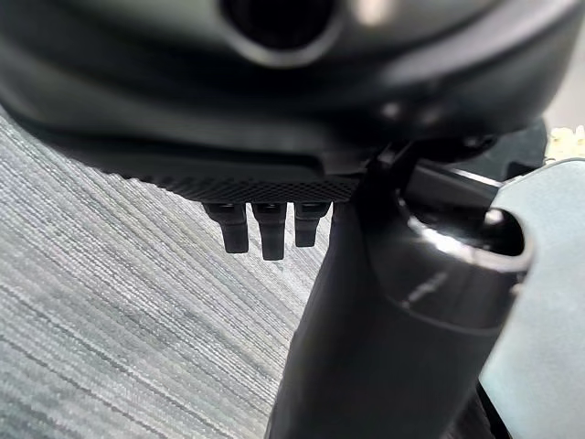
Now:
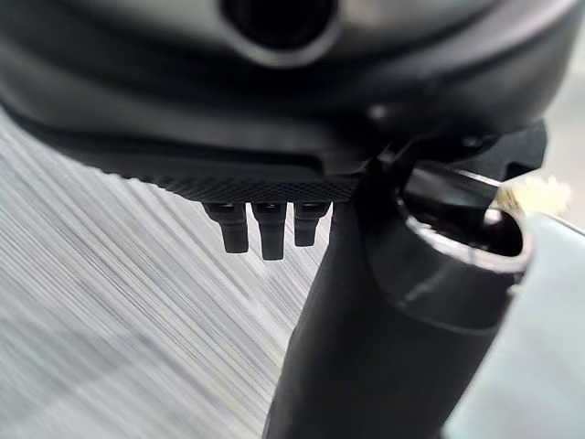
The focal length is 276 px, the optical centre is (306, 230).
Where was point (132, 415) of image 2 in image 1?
[188, 412]
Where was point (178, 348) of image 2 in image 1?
[224, 336]
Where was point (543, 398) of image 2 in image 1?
out of view
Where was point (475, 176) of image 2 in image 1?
moved
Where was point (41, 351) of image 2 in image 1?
[82, 351]
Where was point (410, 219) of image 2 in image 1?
on the gripper
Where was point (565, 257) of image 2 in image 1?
out of view
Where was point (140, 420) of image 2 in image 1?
[196, 416]
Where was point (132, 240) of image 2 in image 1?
[163, 223]
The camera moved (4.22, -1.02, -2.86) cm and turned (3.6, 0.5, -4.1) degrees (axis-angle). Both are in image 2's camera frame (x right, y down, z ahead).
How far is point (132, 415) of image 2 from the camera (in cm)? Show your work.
Match in image 1: (188, 412)
Lens distortion: small
Corrected for the turn = (188, 412) rotated by (-3.6, -0.5, 4.1) degrees = (166, 429)
Parallax in x = 166 − 132 = 34 px
Pixels from centre = 166 − 306 = -140 px
Depth = (focal length × move right − pixels from centre × move ahead) ÷ parallax = (276 × 4.22 − (-140) × (-2.86)) ÷ 34 = (1164.72 − 400.4) ÷ 34 = 764.32 ÷ 34 = 22.5 cm
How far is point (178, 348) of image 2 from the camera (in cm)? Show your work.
Match in image 1: (224, 336)
Lens distortion: small
Corrected for the turn = (224, 336) rotated by (-3.6, -0.5, 4.1) degrees = (211, 350)
Parallax in x = 211 − 178 = 33 px
Pixels from centre = 211 − 306 = -95 px
Depth = (focal length × move right − pixels from centre × move ahead) ÷ parallax = (276 × 4.22 − (-95) × (-2.86)) ÷ 33 = (1164.72 − 271.7) ÷ 33 = 893.02 ÷ 33 = 27.1 cm
